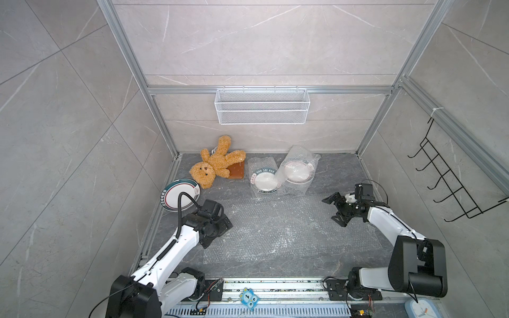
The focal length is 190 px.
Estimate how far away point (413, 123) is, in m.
0.864
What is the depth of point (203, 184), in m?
1.037
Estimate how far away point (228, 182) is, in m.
1.085
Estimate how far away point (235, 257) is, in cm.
83.0
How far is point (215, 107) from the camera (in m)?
0.875
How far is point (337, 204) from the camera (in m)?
0.798
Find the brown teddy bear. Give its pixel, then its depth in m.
(203, 172), 1.019 m
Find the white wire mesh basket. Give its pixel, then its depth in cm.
(274, 103), 87.3 cm
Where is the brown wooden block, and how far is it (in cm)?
(237, 169), 110.7 cm
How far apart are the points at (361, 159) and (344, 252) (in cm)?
66.8
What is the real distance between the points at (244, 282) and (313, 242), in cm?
34.1
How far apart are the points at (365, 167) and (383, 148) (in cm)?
20.5
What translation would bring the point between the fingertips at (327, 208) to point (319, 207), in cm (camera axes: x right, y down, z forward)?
-1.2, 0.8, 7.6
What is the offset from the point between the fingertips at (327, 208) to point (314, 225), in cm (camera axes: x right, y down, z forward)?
-5.8, 7.9, 1.1
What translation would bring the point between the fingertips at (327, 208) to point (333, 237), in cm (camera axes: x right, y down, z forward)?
2.3, 12.5, -1.6
